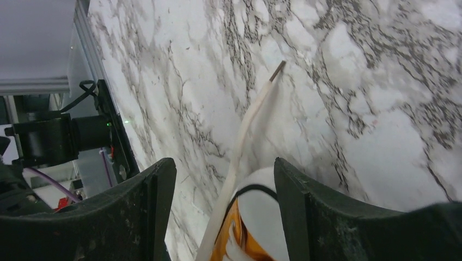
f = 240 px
### Compute the distance between the fingertips and the white toe cap @ (264, 209). Reply in plain English.
2.0 inches.

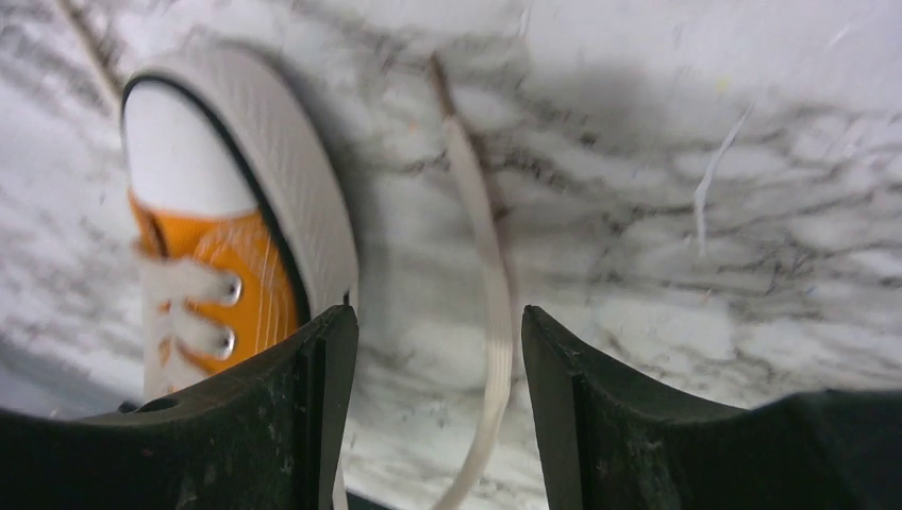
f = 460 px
### Compute the distance between the fingertips and the sole @ (308, 181). Reply in plain English.
2.3 inches.

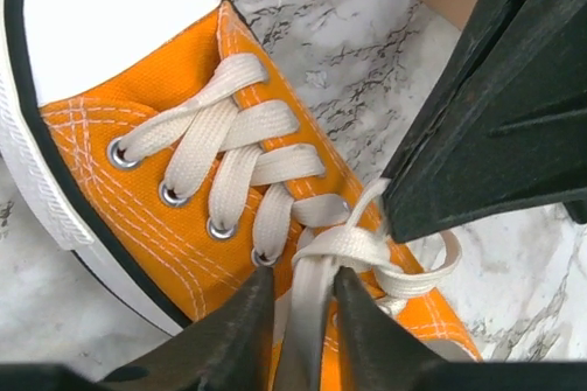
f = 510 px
### Compute the distance between the fingertips and the shoe @ (145, 225). Reply in plain English.
1.9 inches.

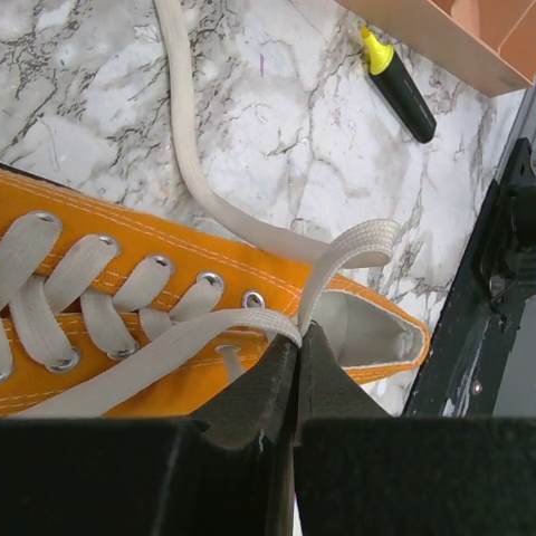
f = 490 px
### Compute the distance between the fingertips and the sneaker @ (16, 211). Reply in plain English.
3.4 inches.

